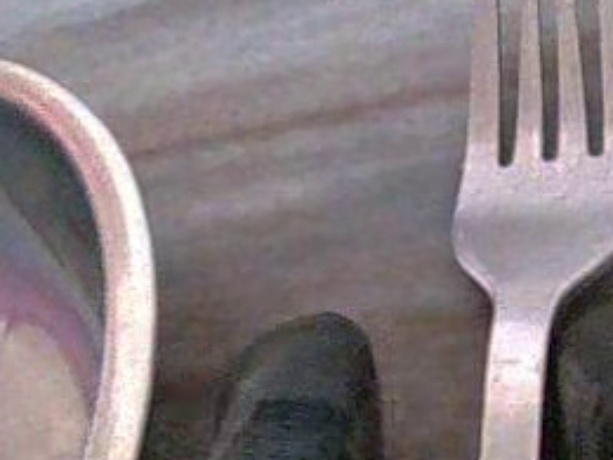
Looking through the camera, the surface at column 376, row 347 is about 117 mm away.
Looking through the camera, the surface at column 109, row 347 is about 91 mm away.
Looking through the camera, the surface at column 501, row 196 is about 118 mm away.
Looking through the camera, the surface at column 208, row 67 is about 170 mm away.
Looking through the camera, the fork at column 550, row 222 is about 112 mm away.
Looking through the camera, the surface at column 38, row 119 is about 121 mm away.
Looking through the camera, the surface at column 137, row 404 is about 85 mm away.
